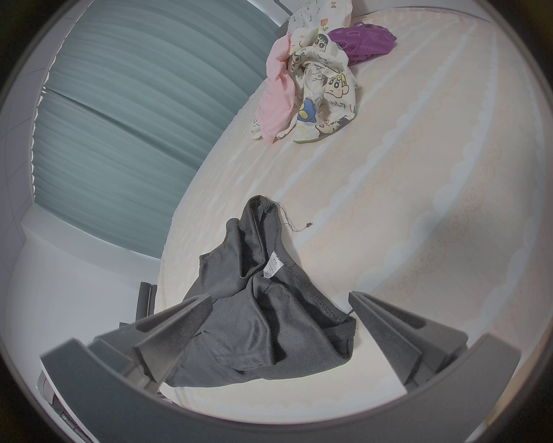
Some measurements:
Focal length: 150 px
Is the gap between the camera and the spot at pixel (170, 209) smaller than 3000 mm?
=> Yes
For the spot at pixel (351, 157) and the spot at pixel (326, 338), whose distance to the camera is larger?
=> The spot at pixel (351, 157) lies farther out.
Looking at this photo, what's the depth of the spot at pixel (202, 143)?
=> Approximately 1293 mm.
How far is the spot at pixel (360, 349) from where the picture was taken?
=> Close to 80 mm.
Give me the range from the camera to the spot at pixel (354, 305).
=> About 80 mm.
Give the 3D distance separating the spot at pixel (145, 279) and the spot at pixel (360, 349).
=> 2679 mm
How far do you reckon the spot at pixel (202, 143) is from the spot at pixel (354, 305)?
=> 1668 mm or so.
